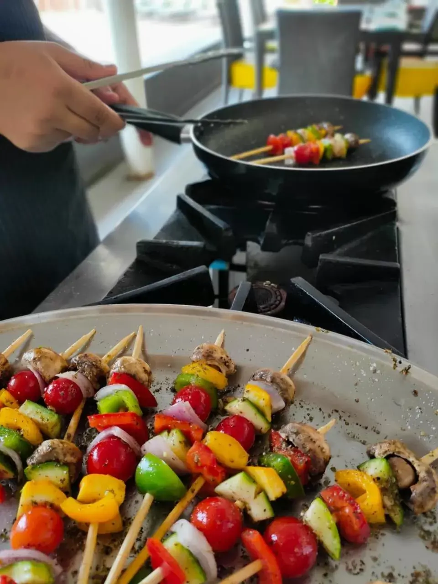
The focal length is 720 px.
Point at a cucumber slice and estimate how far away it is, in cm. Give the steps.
Location: (385, 487)
Opposite edges: (372, 458), (402, 524)
Span in the image = sqrt((402 - 372)^2 + (524 - 458)^2) = 72 px
True span: about 4.3 cm
Depth = focal length * true span / span in the image = 720 * 4.3 / 72 = 43.0 cm
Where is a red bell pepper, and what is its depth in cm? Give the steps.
Location: (121, 423)
Opposite edges: (88, 416), (147, 430)
Span in the image = sqrt((147 - 88)^2 + (430 - 416)^2) = 61 px
True span: about 3.9 cm
Depth = focal length * true span / span in the image = 720 * 3.9 / 61 = 46.0 cm
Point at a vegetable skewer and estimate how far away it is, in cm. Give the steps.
Location: (317, 150)
Opposite edges: (252, 163), (369, 139)
Span in the image = sqrt((369 - 252)^2 + (163 - 139)^2) = 119 px
True span: about 12.2 cm
Depth = focal length * true span / span in the image = 720 * 12.2 / 119 = 73.8 cm
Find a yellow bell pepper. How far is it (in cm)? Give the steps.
Location: (91, 510)
Opposite edges: (62, 510), (118, 508)
Span in the image = sqrt((118 - 62)^2 + (510 - 508)^2) = 56 px
True span: about 3.2 cm
Depth = focal length * true span / span in the image = 720 * 3.2 / 56 = 41.1 cm
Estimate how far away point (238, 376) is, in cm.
50.1
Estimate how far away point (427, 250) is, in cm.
63.1
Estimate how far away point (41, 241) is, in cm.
69.9
